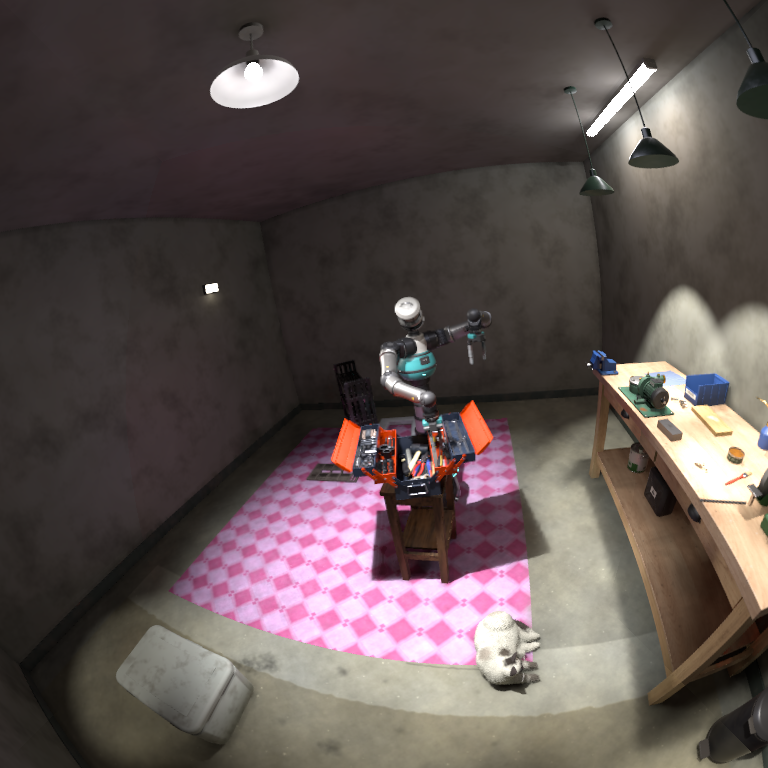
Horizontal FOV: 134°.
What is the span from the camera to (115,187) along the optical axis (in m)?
1.38

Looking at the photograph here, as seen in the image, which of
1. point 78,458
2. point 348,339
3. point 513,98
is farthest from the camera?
point 348,339

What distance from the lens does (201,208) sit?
8.277 feet

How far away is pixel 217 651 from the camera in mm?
1231

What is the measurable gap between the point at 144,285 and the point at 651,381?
3634mm

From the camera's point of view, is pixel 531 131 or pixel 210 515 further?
pixel 210 515

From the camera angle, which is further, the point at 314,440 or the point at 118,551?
the point at 314,440

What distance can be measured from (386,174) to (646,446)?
321.7cm

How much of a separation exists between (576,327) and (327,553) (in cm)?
331.8

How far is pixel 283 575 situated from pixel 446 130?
3.32 meters

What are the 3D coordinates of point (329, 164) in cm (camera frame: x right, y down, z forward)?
(-46.3, -186.6, 234.2)

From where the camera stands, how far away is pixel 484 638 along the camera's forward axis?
1112 mm

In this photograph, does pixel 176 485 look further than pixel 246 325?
No

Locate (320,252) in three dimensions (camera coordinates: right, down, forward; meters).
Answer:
(-0.771, -1.596, 3.727)

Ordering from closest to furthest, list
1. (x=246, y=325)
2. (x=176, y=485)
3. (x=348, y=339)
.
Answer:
(x=176, y=485), (x=246, y=325), (x=348, y=339)

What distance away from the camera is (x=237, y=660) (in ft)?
3.90

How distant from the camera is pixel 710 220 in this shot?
957 millimetres

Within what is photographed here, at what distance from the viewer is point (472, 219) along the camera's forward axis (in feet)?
10.28

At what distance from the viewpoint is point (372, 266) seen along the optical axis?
11.896 ft

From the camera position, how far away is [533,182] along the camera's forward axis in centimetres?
278.6

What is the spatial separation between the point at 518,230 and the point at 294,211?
8.732 ft

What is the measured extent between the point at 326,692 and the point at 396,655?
1.285 feet

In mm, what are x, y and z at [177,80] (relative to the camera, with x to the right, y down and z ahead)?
(-853, -1253, 742)
